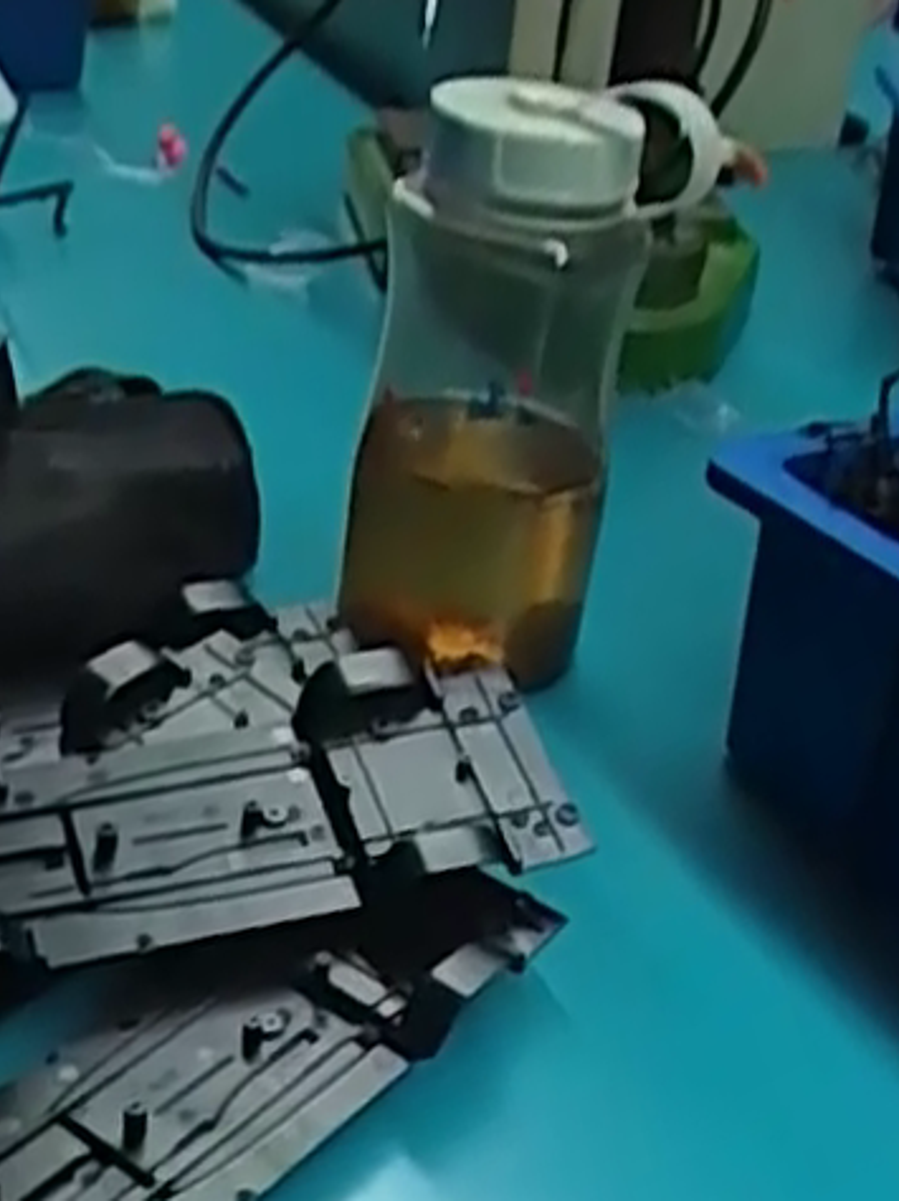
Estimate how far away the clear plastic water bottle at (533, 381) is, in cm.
59.0
